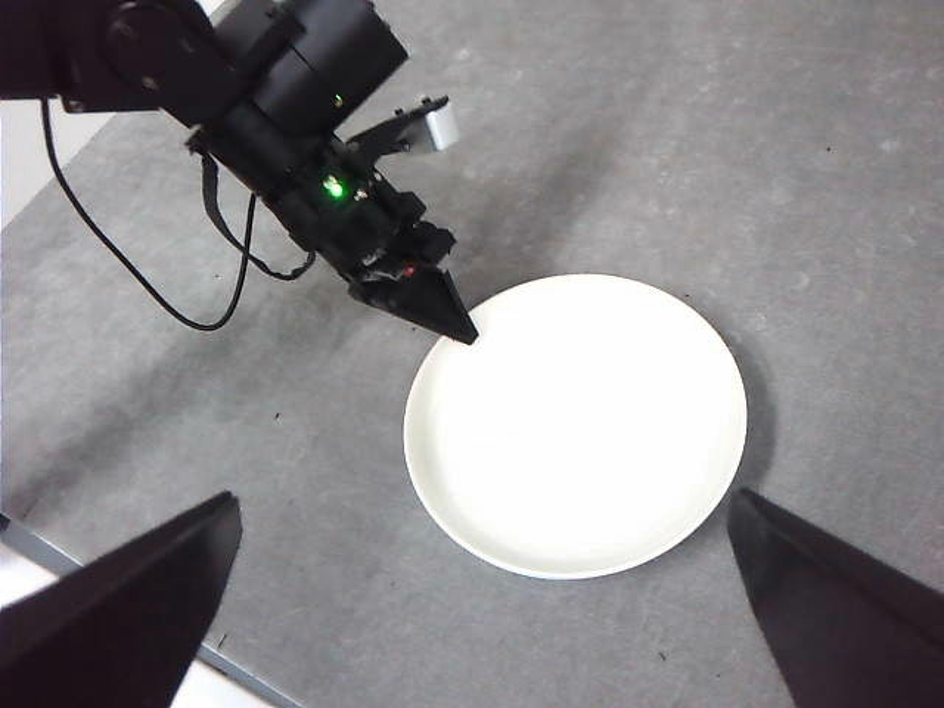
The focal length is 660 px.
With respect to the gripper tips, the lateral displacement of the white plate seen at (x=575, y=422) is 6.0 centimetres to the right.
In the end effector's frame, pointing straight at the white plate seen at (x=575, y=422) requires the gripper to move down.
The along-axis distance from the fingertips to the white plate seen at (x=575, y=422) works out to 28.4 centimetres.
